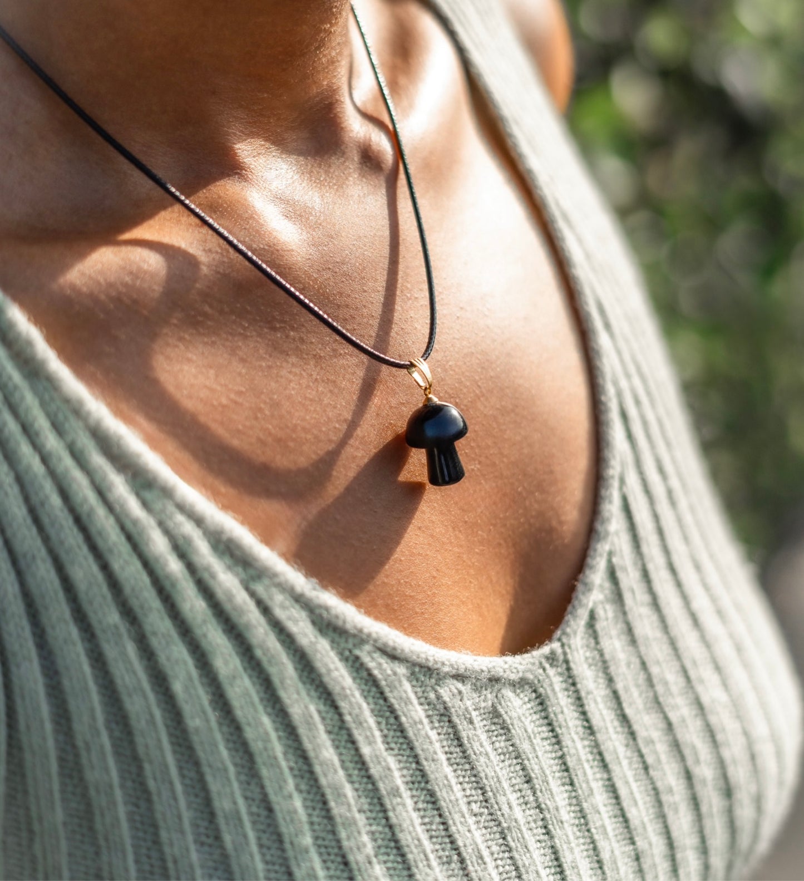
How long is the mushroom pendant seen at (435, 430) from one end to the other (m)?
0.032 m.
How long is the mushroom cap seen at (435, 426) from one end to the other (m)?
0.015 m.
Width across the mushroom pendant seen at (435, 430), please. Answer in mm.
15 mm
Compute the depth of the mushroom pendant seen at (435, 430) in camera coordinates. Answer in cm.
Maybe 35.4 cm.
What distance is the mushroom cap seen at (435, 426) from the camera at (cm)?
Its depth is about 35.4 cm.
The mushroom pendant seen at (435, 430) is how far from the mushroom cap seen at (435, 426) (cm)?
roughly 0.1 cm
